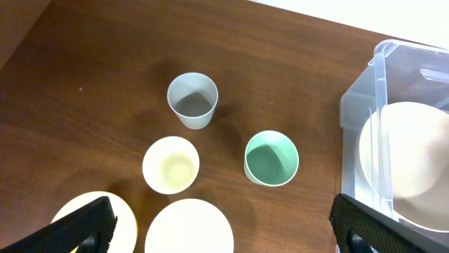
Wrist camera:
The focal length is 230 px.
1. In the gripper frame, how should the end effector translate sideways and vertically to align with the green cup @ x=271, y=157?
right 0.080 m, down 0.147 m
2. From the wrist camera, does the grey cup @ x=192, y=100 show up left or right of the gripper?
left
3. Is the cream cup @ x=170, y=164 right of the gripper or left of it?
left
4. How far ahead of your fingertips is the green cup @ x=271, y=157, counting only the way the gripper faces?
0.259 m
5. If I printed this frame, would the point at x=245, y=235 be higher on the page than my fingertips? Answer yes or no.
no
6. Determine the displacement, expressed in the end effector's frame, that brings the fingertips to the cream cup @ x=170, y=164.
left 0.091 m, down 0.153 m, forward 0.248 m
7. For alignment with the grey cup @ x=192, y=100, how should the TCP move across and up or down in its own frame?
left 0.059 m, down 0.068 m
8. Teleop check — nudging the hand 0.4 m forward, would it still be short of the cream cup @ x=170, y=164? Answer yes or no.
no
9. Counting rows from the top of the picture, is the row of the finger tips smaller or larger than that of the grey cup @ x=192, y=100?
larger
